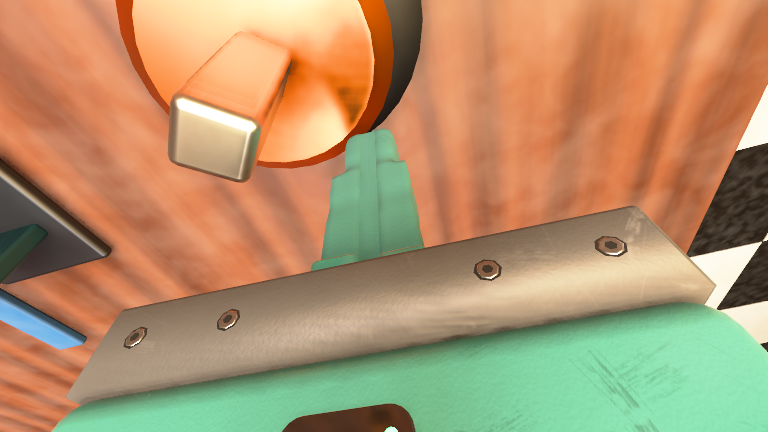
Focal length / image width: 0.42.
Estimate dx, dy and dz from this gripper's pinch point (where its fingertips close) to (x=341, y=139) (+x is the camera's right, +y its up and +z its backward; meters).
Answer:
(-0.014, 0.005, 0.002)

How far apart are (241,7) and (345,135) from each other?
57 millimetres

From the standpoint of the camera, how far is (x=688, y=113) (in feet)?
0.737

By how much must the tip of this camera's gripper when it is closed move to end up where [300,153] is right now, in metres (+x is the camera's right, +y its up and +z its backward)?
(-0.033, -0.001, -0.001)

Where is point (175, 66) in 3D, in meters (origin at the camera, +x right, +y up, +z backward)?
(-0.076, 0.055, -0.123)

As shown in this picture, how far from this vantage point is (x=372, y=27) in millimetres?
121

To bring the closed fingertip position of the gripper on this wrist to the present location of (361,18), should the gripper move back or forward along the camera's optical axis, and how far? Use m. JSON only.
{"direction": "back", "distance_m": 0.032}

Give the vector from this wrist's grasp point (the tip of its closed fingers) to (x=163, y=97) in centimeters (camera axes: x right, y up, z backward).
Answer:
(-8.1, 1.7, 2.0)

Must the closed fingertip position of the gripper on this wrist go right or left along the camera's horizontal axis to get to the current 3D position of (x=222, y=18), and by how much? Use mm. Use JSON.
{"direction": "left", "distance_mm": 50}

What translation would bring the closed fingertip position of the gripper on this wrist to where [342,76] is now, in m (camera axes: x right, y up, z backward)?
(-0.012, 0.025, 0.020)

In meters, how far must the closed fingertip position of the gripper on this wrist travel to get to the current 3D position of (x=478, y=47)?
0.095

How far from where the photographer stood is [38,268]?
263 mm

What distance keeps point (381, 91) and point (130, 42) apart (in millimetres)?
92

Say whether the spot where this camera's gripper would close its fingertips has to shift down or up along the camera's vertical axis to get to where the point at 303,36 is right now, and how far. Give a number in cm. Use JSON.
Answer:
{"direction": "up", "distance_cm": 3.5}

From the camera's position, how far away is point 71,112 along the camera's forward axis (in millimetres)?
196

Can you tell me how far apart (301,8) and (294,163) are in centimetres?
6.4

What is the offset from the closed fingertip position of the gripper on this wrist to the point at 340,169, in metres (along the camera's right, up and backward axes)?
(-0.026, 0.004, -0.084)

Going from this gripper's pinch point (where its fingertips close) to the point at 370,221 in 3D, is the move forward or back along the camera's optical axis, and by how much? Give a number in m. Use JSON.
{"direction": "back", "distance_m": 0.051}

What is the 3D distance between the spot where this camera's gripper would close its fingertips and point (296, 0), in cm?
6.2

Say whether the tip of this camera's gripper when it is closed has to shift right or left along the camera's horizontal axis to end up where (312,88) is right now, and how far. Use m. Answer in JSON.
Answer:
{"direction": "left", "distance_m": 0.024}
